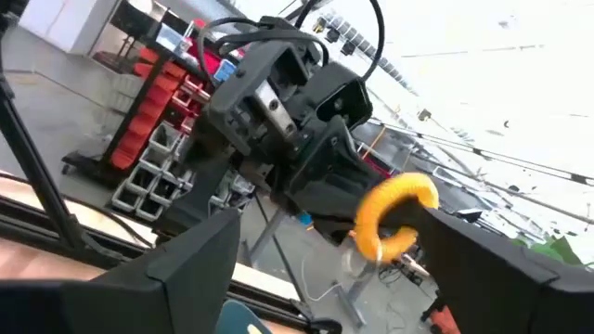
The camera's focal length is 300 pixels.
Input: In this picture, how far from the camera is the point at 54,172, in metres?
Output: 2.105
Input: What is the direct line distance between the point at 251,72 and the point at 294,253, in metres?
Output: 3.363
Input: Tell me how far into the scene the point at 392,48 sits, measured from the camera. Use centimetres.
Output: 504.7
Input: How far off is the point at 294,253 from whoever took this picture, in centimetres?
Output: 335.6
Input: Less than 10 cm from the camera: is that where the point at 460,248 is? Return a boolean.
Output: true
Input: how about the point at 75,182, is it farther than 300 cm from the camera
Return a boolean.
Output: false
